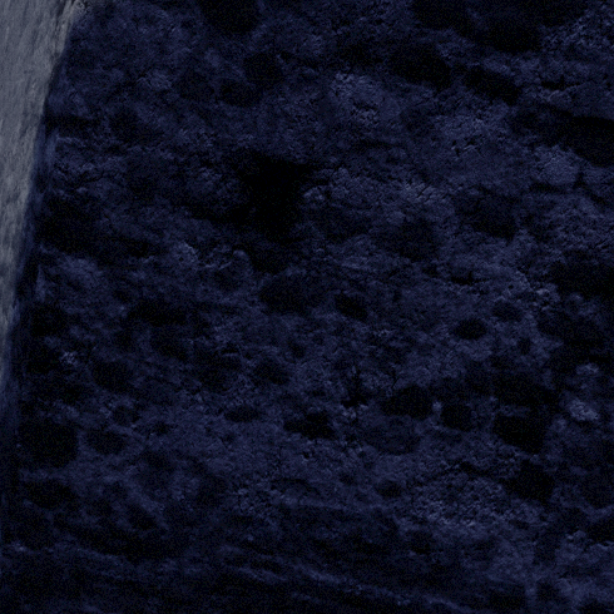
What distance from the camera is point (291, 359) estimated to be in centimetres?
156

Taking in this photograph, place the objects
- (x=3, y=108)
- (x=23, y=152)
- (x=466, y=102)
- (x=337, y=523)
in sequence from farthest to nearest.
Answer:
1. (x=3, y=108)
2. (x=23, y=152)
3. (x=337, y=523)
4. (x=466, y=102)

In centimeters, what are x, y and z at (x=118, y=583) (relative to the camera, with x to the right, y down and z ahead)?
(-83, 121, 166)

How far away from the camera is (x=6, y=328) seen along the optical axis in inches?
80.0

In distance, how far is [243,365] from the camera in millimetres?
1580

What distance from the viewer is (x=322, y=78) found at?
151 centimetres

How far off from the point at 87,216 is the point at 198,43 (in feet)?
2.53

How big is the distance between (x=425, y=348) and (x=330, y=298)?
0.41 meters

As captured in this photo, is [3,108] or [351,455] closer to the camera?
[351,455]

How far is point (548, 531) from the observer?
59.7 inches

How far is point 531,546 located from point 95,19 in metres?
2.62

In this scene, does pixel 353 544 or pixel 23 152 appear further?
pixel 23 152

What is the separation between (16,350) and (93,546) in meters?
0.95

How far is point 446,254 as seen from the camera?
151 cm

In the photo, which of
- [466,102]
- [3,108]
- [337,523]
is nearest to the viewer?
[466,102]

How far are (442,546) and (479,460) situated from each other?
1.27 ft

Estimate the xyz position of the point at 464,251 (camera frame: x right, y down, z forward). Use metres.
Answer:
(0.58, -0.20, 1.50)

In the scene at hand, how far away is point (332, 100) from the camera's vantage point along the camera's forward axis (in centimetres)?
152

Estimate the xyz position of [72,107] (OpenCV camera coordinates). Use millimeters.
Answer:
(-903, -761, 1587)

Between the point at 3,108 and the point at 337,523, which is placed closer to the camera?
the point at 337,523

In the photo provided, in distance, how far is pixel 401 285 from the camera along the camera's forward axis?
1.52 metres

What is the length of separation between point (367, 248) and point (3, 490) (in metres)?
1.98

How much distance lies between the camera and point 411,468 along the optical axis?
155 cm
